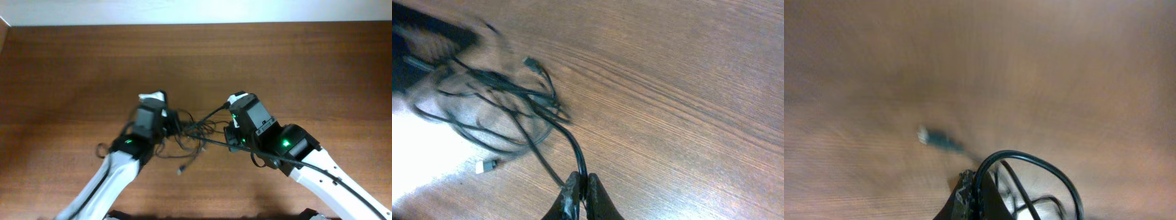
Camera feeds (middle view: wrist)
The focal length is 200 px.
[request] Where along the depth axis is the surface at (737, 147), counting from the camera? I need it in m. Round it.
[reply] About 0.26 m
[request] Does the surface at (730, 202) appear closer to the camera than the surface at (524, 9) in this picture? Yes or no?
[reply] Yes
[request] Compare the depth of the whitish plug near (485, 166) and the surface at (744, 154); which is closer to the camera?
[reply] The surface at (744, 154)
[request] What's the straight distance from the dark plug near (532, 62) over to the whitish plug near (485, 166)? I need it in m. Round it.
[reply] About 0.17 m
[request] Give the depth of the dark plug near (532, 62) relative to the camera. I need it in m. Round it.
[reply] About 0.31 m
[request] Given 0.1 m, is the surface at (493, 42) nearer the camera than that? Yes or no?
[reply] No
